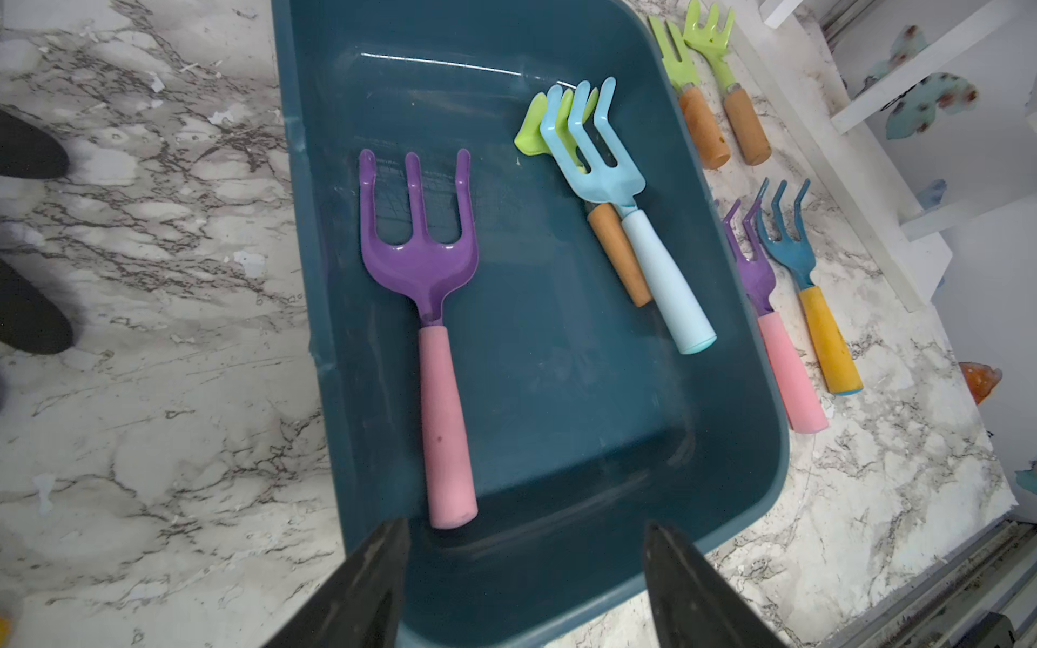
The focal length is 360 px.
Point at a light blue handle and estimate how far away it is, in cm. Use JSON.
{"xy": [686, 320], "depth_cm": 24.7}
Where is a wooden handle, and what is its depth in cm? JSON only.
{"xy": [754, 144], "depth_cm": 39.1}
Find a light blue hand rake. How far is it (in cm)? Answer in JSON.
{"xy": [613, 185], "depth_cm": 27.9}
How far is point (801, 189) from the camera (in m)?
0.435
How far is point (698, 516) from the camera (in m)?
0.199
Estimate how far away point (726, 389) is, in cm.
25.1
